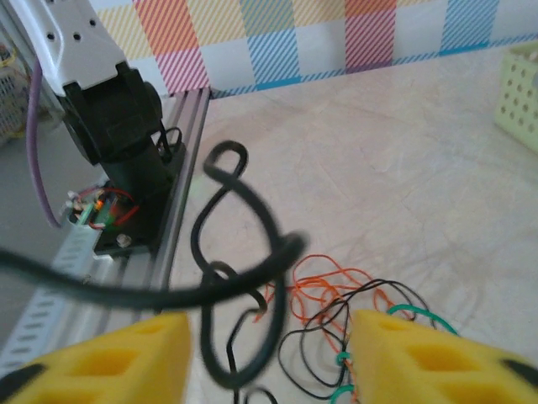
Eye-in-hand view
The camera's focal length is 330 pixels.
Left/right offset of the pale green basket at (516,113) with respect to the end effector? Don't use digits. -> Two hundred sixty-one millimetres right
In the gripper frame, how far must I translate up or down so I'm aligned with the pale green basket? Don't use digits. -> Five millimetres up
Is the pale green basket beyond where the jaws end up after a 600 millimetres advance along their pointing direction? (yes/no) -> No
